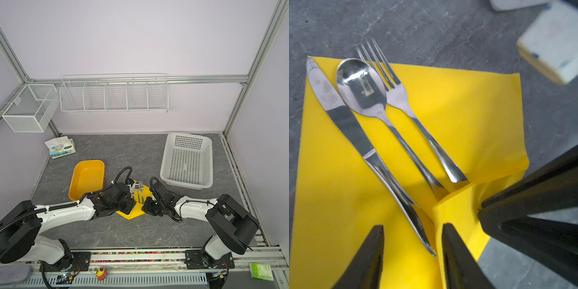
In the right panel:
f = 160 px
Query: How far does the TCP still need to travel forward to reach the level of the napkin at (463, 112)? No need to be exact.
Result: Approximately 9 cm.
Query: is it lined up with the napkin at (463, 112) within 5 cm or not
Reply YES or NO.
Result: NO
